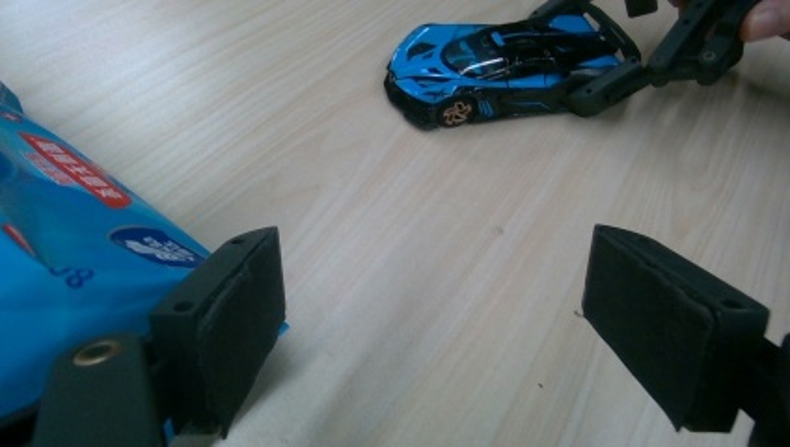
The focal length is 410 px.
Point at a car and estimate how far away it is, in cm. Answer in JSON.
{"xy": [472, 71], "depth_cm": 23.2}
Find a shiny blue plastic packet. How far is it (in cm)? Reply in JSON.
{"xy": [97, 256], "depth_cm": 11.2}
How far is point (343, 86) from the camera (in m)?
0.249
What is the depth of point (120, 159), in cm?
20.6
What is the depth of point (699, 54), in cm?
20.8
